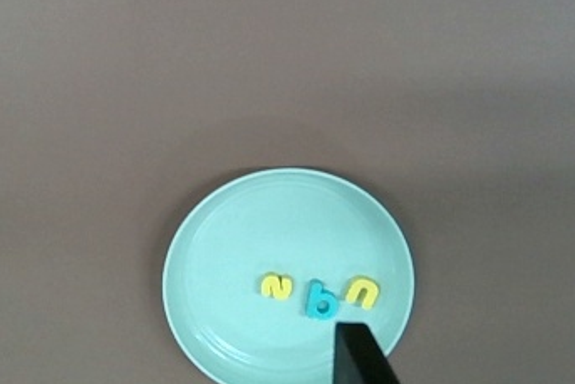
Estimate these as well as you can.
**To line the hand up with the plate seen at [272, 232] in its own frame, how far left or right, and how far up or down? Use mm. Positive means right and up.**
[79, -89]

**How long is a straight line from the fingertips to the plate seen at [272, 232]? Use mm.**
372

